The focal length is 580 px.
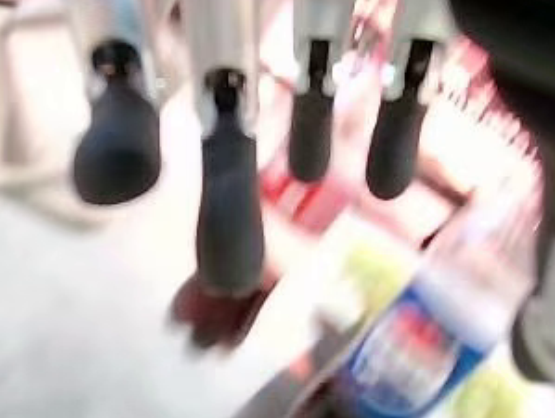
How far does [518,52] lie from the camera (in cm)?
6.5

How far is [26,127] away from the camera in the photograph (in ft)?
1.198

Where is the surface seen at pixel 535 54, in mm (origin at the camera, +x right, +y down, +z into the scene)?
(28, -16, 63)

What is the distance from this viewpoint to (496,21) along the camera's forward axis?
65 mm

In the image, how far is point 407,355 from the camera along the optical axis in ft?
0.941

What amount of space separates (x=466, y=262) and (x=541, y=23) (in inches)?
8.85

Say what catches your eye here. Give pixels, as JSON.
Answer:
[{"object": "blurred bottle", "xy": [407, 357]}]

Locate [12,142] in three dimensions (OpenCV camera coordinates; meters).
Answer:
(-0.166, -0.041, 0.361)

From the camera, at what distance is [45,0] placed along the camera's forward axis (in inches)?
13.75

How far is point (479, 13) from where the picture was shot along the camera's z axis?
0.067 m

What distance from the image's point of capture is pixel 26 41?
1.179 feet

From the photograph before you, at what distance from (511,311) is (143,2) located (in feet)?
0.738

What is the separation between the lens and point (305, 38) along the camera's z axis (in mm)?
131

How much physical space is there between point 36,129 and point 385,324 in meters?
0.247
